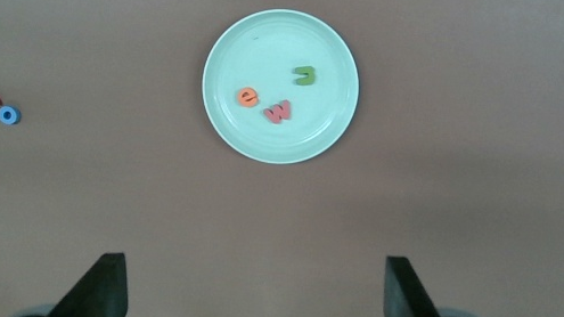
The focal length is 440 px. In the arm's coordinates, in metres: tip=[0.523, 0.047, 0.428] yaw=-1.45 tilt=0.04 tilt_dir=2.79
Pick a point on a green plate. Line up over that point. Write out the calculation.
Green plate: pixel (263, 47)
Going straight down, the gripper lands at: (283, 101)
Offset right in the picture ≈ -0.025 m
Offset up in the picture ≈ 0.070 m
Picture right, in the arm's axes = (cos(yaw), sin(yaw)) = (cos(-1.45), sin(-1.45)) = (0.121, -0.993)
Picture up, in the arm's axes = (-sin(yaw), cos(yaw)) = (0.993, 0.121)
Move = offset right × picture right + offset up × picture up = -0.025 × (0.121, -0.993) + 0.070 × (0.993, 0.121) = (0.066, 0.033) m
Target = tip + move = (0.523, 0.047) + (0.066, 0.033) = (0.589, 0.080) m
Distance to move = √(0.066² + 0.033²) = 0.074 m
Lined up before the move (within 0.02 m)? 0.074 ≥ 0.02, so no
